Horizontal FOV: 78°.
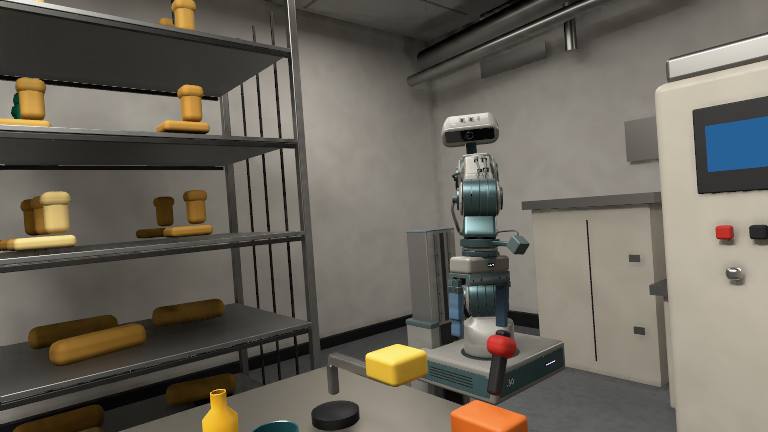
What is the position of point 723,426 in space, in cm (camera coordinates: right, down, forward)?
(127.7, 79.2, 176.9)

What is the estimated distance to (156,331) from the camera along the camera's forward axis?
8.907 feet

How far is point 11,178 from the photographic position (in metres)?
3.20

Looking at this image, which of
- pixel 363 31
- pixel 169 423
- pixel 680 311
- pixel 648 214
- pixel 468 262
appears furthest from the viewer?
pixel 363 31

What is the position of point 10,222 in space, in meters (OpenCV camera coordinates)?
(-2.533, 0.044, 3.190)

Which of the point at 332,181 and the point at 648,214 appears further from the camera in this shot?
the point at 332,181

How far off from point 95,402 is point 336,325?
85.18 inches

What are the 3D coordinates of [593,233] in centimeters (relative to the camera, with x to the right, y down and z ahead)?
(153.7, 12.8, 345.1)

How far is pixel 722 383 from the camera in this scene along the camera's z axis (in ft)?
5.79

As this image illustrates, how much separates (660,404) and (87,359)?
127.31 inches

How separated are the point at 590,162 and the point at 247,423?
13.504 feet

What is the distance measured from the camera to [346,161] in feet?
16.43

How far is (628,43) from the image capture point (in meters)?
4.08

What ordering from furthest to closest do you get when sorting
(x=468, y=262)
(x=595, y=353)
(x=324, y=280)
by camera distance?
(x=324, y=280) > (x=595, y=353) > (x=468, y=262)

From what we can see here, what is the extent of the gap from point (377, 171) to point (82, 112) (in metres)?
2.82

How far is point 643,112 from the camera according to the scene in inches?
158.36

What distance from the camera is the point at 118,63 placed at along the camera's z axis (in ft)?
8.61

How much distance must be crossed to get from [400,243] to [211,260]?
218.9 cm

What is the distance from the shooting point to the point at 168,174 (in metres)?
3.85

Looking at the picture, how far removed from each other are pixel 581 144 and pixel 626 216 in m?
1.38

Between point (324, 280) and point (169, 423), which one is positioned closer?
point (169, 423)

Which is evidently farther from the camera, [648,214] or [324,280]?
[324,280]

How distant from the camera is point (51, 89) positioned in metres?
3.37
